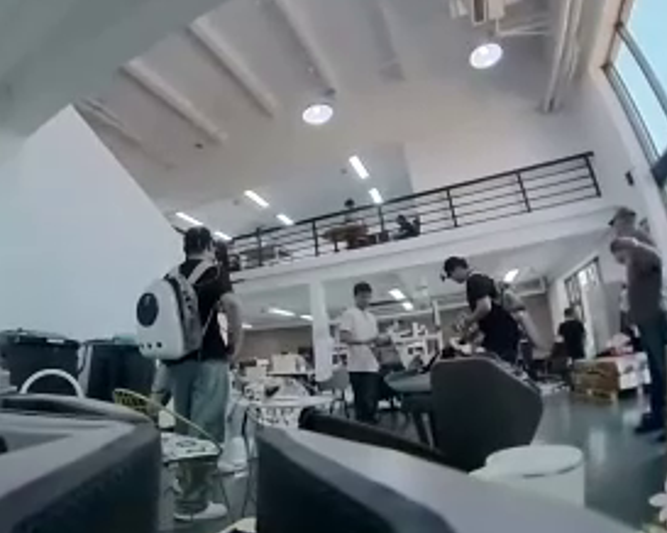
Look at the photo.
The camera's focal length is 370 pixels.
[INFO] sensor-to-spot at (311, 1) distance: 4.98m
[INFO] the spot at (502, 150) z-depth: 6.60m
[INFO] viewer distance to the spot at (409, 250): 6.74m
